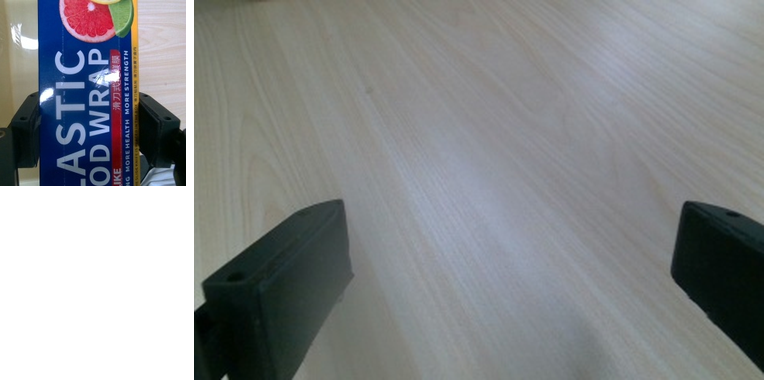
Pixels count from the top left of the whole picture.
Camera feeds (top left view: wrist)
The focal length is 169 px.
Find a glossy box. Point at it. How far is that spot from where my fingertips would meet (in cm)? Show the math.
Where the fingertips would meet: pixel (84, 104), depth ≈ 11.4 cm
Glossy box: pixel (88, 96), depth ≈ 8.4 cm
Ahead = object depth - fingertip depth = 8.4 - 11.4 = -3.0 cm
Right of the fingertips ≈ -0.1 cm
Down from the fingertips ≈ -0.6 cm
Straight-line distance = √(ahead² + right² + down²) = √((-3.0)² + (-0.1)² + (-0.6)²) = 3.1 cm
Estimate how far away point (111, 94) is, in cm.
8.5
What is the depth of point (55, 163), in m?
0.08
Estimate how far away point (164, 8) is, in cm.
31.9
